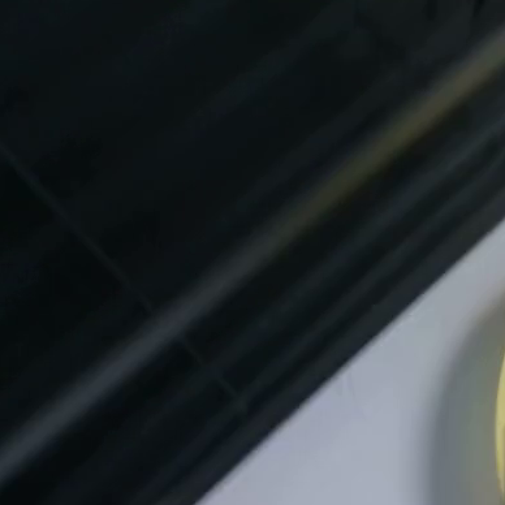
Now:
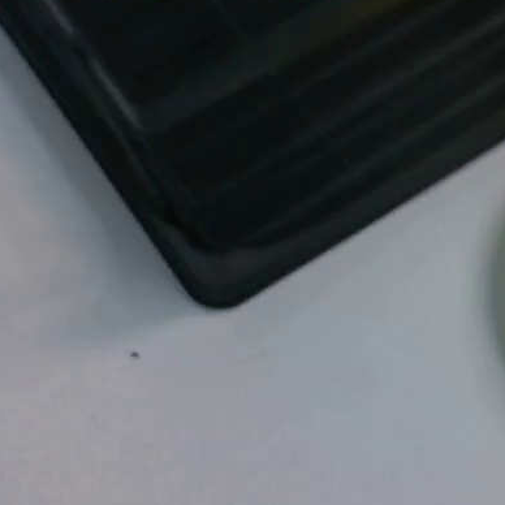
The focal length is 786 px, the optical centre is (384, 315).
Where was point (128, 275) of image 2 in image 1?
out of view
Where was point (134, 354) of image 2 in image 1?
out of view
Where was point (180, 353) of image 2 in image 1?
out of view
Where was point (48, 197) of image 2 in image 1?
out of view
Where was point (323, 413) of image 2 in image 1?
out of view
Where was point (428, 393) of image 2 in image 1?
out of view
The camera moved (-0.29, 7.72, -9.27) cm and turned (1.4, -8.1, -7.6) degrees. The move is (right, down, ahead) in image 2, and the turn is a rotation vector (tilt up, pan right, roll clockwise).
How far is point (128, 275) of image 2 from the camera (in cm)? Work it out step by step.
In image 1: out of view, so can't triangulate
Estimated depth: about 35.4 cm
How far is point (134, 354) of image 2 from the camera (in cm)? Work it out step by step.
In image 1: out of view, so can't triangulate
Estimated depth: about 34.1 cm
